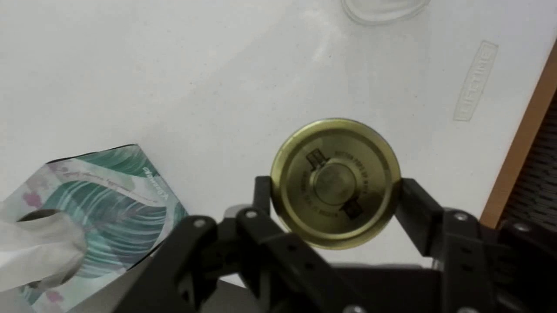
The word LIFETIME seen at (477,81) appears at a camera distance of 30.9 cm.
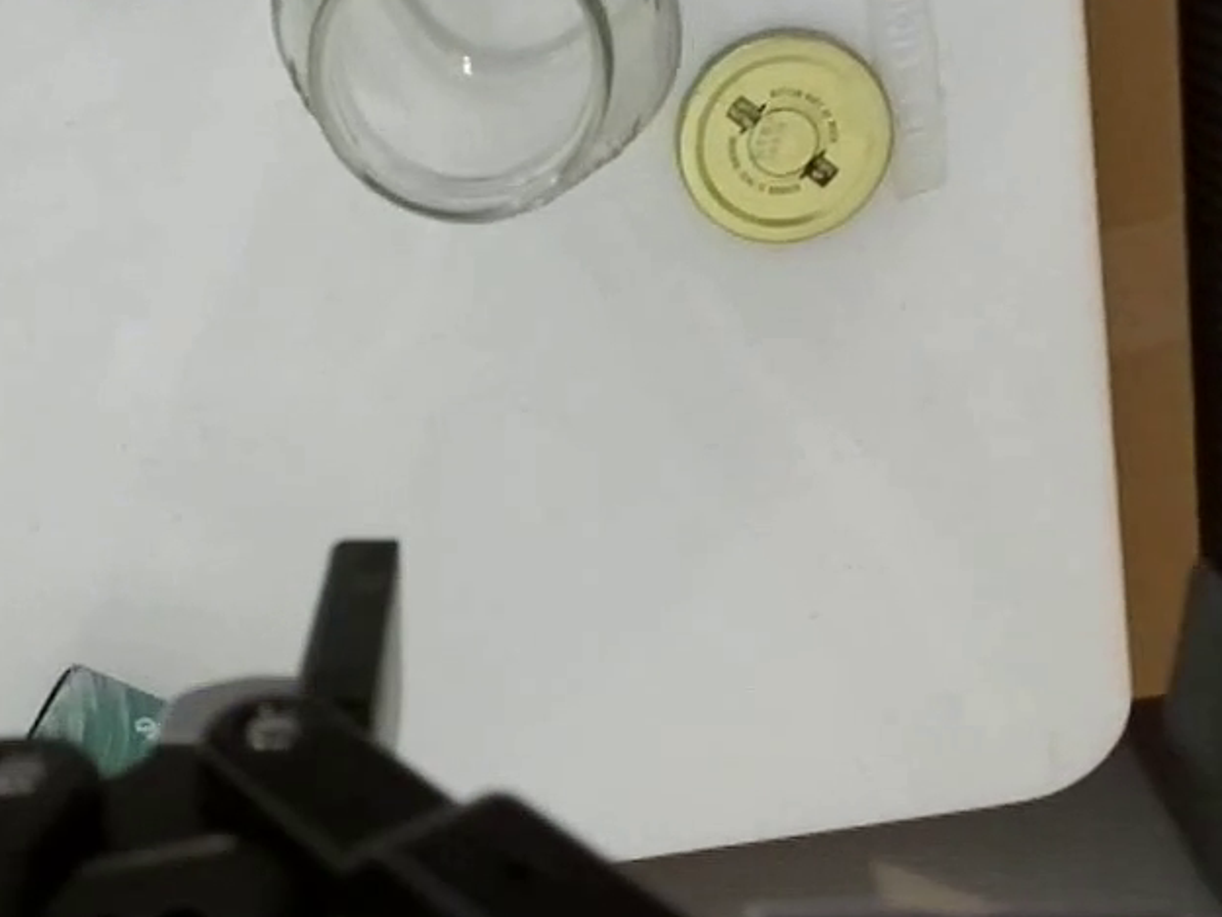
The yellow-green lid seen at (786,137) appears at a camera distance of 44.7 cm.
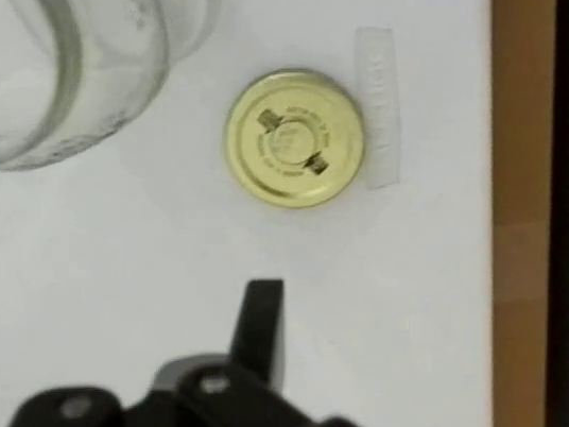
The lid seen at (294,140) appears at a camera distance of 36.3 cm.
